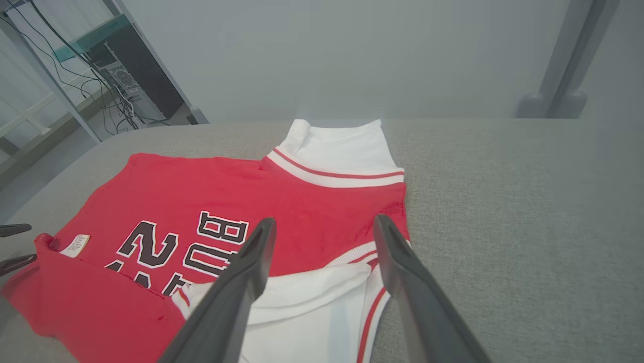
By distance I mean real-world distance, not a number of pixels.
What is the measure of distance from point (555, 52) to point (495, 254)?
0.442 meters

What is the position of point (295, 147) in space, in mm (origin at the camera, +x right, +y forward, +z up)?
(-30, 294, 39)

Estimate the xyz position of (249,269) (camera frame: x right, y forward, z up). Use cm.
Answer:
(-2.2, 7.8, -2.8)

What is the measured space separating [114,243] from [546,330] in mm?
388

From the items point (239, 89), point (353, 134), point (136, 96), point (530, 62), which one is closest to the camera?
point (353, 134)

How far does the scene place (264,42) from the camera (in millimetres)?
549

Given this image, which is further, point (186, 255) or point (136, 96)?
point (136, 96)

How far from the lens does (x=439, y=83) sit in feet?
1.645

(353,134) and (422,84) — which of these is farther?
(422,84)

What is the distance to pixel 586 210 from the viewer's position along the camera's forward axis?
0.596 feet

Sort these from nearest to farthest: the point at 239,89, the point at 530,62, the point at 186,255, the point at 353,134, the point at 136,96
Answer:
the point at 186,255 → the point at 353,134 → the point at 530,62 → the point at 239,89 → the point at 136,96

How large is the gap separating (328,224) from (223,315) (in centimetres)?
15.4

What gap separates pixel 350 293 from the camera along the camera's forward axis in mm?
171

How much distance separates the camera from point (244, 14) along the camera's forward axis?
0.511 metres

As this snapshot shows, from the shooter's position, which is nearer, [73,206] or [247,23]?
[73,206]

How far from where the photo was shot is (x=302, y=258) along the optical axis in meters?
0.197

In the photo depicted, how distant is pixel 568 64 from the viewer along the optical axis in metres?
0.401

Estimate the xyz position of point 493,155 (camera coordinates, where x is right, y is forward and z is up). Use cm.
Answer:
(17.0, 24.1, 2.5)

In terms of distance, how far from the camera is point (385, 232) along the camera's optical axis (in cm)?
9.4

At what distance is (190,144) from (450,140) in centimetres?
38.7

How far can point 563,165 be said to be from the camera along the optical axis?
0.216 metres

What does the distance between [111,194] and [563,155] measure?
0.541 metres

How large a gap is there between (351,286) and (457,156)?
0.561ft
